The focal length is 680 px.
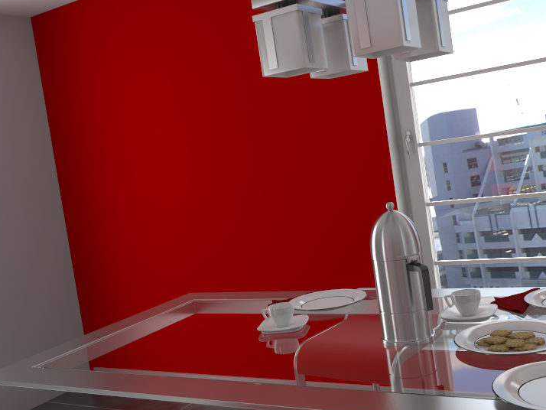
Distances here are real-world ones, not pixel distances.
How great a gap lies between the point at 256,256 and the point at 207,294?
1785mm

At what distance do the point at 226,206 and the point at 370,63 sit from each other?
1224 mm

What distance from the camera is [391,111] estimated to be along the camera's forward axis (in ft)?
11.5

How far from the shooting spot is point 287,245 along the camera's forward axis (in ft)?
12.6

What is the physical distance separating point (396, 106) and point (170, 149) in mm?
1460

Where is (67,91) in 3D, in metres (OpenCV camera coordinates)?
(-1.40, -0.77, 4.61)

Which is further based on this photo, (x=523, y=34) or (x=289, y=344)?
(x=523, y=34)

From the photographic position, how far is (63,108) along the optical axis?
15.3ft

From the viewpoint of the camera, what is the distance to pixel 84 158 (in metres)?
4.61

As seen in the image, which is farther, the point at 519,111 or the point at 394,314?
the point at 519,111

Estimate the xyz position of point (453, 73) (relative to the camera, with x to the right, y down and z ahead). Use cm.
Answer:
(89, -65, 334)

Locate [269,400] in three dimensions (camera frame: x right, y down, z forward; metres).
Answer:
(-0.01, 0.34, 1.18)

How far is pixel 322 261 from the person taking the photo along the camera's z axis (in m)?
3.74

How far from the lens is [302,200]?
375cm

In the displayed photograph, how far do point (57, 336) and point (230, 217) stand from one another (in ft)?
5.30

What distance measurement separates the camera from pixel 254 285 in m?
4.01

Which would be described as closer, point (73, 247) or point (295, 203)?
point (295, 203)

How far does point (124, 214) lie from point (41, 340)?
3.35ft

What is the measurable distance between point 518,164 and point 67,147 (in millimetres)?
2976

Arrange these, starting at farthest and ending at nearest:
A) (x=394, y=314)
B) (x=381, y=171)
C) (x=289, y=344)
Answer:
(x=381, y=171) > (x=289, y=344) > (x=394, y=314)

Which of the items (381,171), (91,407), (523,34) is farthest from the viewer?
(91,407)

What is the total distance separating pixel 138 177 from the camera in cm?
438

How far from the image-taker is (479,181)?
11.0ft
